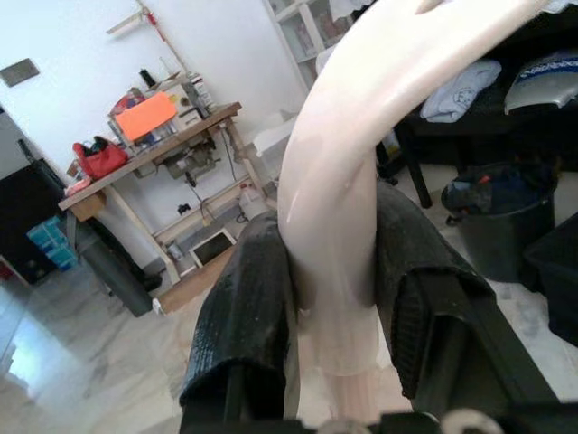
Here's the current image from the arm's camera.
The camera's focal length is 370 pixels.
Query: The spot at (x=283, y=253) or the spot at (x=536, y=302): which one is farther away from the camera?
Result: the spot at (x=536, y=302)
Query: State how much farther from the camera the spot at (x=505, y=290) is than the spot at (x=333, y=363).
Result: ~89 centimetres
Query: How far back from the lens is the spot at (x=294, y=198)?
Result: ~7 centimetres
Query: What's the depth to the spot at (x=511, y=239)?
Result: ~93 centimetres
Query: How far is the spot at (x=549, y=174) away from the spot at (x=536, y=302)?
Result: ~33 centimetres
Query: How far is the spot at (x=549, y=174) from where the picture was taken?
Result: ~94 centimetres
